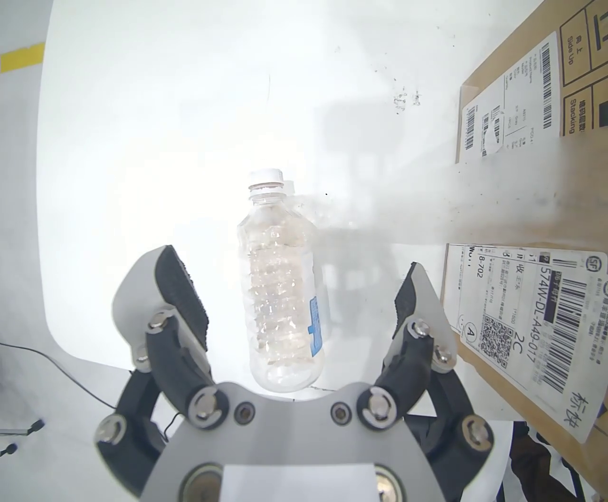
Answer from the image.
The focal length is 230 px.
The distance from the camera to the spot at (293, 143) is 21.5 cm.
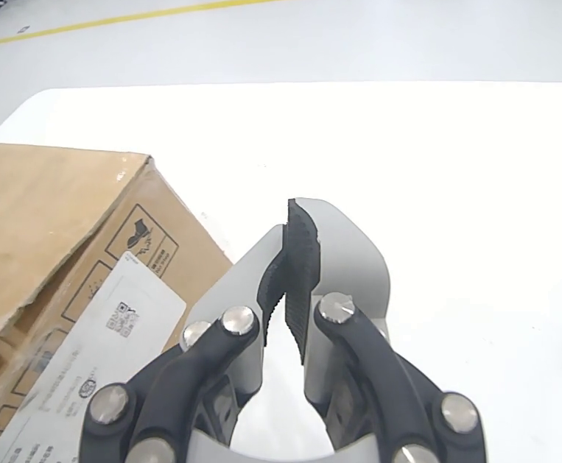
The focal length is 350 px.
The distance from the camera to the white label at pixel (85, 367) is 19.4 cm.
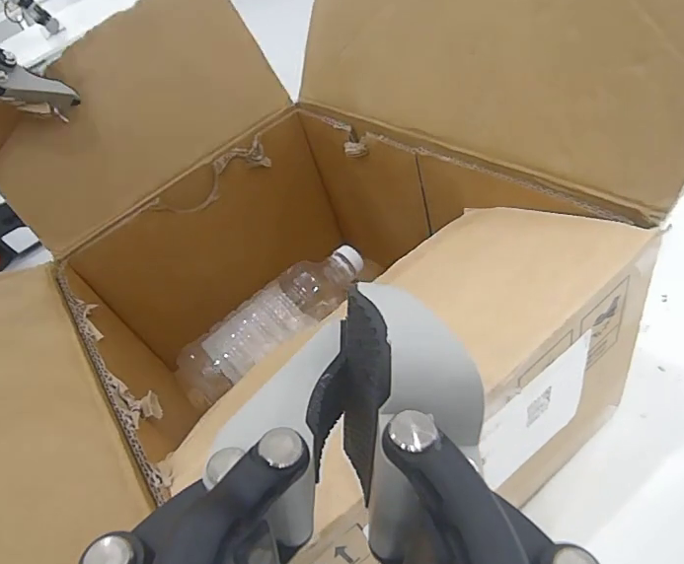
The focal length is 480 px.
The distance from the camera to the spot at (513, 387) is 17.9 cm.
